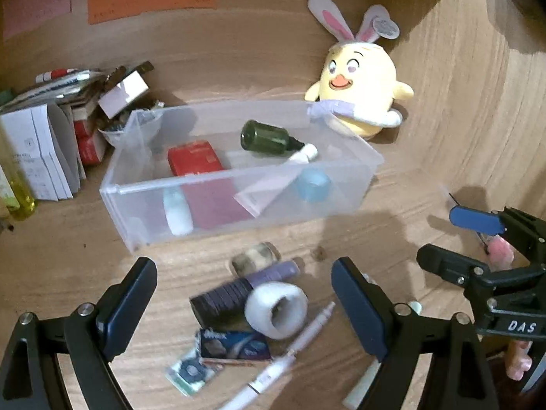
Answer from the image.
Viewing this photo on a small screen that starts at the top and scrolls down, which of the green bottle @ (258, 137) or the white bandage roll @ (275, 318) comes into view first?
The green bottle
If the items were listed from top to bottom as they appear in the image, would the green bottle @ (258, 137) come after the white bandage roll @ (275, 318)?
No
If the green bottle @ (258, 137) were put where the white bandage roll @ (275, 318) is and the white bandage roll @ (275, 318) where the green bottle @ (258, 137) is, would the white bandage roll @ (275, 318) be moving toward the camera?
No
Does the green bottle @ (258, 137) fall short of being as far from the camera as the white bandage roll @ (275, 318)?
No
